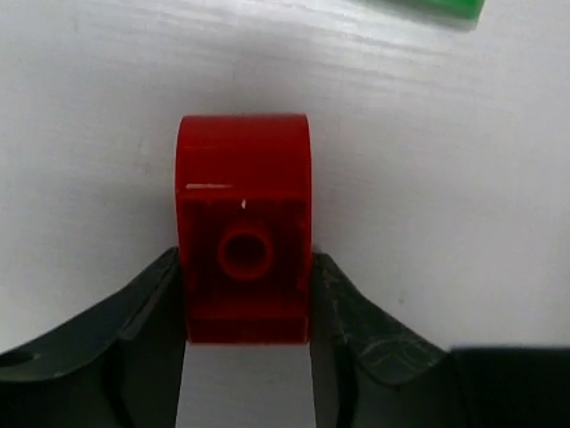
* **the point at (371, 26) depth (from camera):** 0.134 m.
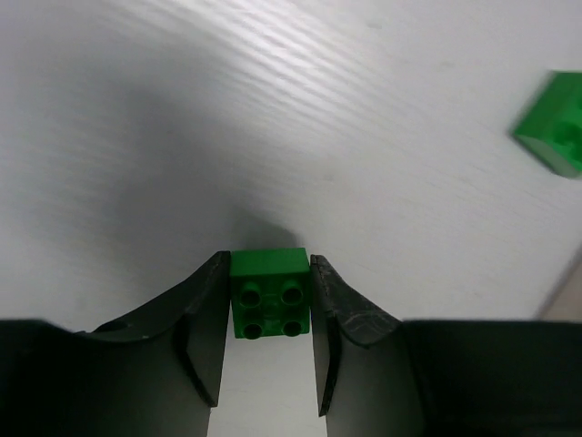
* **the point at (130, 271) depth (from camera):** 0.152 m.
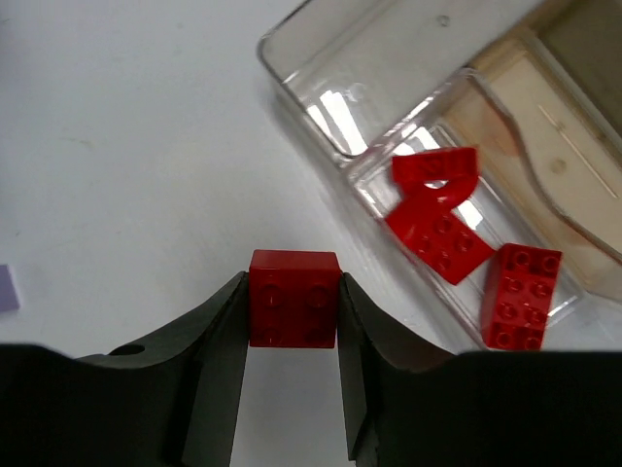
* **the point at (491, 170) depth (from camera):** 0.243 m.
